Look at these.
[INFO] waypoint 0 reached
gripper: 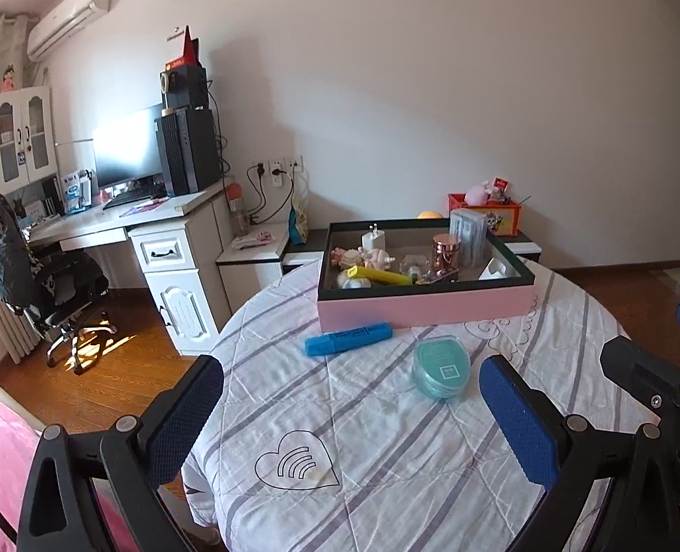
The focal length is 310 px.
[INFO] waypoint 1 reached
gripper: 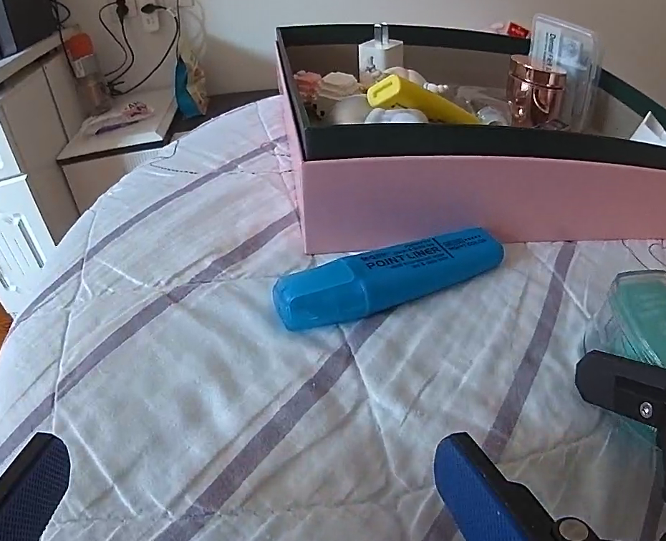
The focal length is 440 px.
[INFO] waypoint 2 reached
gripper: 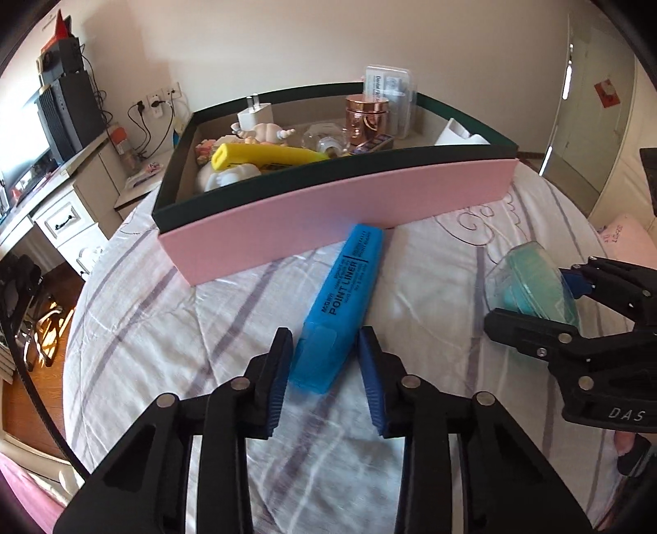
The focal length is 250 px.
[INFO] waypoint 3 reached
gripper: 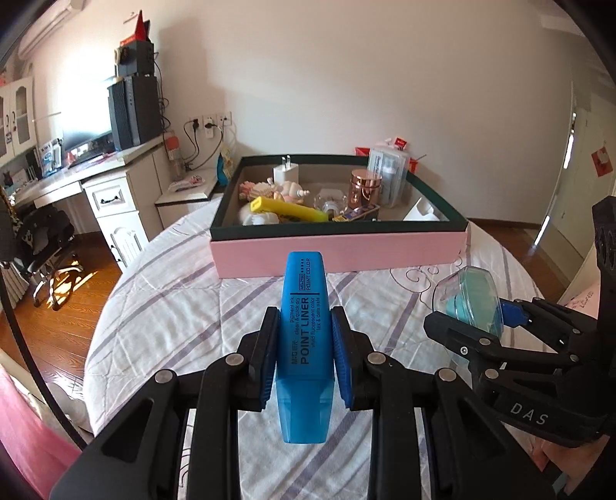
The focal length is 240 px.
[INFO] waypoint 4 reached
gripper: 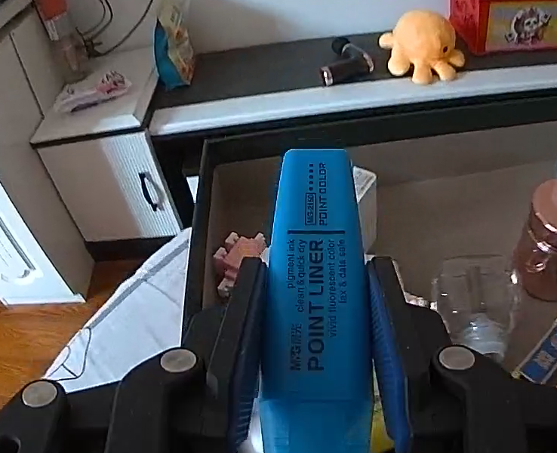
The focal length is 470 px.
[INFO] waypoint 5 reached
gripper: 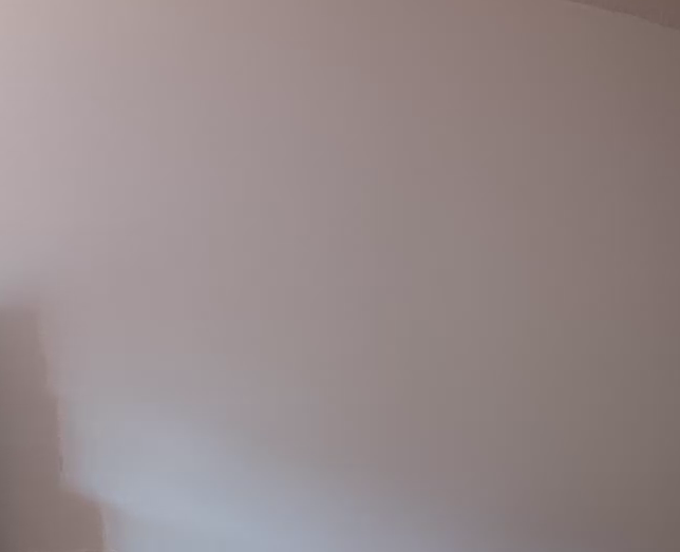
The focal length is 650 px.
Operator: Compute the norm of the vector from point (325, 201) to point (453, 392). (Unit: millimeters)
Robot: Approximately 641 mm.
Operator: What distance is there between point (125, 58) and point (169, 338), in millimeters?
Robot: 902 mm or so.
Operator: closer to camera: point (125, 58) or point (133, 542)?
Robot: Point (133, 542) is in front.
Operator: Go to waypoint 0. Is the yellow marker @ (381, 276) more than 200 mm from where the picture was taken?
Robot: yes
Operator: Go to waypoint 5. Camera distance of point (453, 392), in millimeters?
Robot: 1791 mm, roughly.
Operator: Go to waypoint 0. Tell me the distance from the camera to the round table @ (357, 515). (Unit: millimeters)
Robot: The camera is 175 mm from the round table @ (357, 515).
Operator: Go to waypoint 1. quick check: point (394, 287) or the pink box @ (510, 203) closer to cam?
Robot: Point (394, 287).
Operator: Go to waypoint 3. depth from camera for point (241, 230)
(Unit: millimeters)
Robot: 205 mm from the camera.
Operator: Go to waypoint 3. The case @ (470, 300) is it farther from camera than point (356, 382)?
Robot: yes
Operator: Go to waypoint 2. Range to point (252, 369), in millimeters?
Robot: Looks like 91 mm.
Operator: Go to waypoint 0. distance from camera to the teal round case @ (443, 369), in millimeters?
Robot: Looks like 270 mm.
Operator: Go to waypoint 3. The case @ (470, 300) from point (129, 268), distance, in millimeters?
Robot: Roughly 337 mm in a straight line.
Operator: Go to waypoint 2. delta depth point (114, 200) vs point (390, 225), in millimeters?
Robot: That's about 614 mm.
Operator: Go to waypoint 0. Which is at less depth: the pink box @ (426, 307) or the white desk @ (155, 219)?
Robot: The pink box.
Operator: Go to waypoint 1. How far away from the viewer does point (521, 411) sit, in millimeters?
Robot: Somewhere near 135 mm.
